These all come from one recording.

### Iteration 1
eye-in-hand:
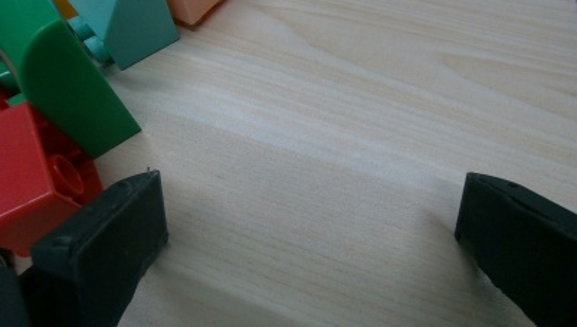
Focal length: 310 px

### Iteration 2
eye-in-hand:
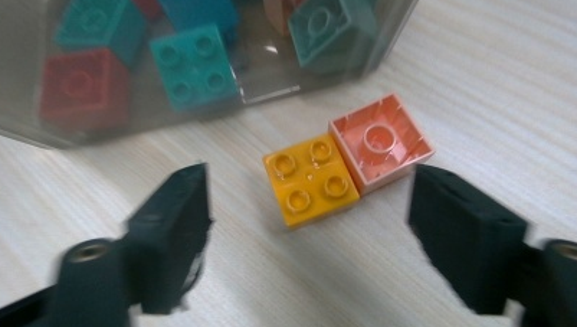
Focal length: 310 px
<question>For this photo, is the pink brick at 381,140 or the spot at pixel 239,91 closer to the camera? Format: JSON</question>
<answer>{"result": "pink brick at 381,140"}</answer>
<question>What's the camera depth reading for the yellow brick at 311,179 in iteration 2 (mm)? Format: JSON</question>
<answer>{"result_mm": 129}</answer>
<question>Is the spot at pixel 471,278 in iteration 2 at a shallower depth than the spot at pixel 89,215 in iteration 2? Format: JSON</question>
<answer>{"result": true}</answer>
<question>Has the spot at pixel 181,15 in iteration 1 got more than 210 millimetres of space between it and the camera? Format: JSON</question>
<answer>{"result": false}</answer>
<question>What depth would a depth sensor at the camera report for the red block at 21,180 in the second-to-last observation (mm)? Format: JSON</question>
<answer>{"result_mm": 71}</answer>
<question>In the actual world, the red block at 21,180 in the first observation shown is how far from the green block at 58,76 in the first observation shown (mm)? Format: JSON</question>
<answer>{"result_mm": 29}</answer>
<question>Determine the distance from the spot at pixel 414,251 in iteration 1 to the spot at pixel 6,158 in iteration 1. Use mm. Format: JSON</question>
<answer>{"result_mm": 113}</answer>
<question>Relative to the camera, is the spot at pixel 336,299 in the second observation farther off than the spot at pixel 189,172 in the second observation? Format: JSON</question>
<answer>{"result": true}</answer>
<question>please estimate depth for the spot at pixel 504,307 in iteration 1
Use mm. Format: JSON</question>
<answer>{"result_mm": 89}</answer>
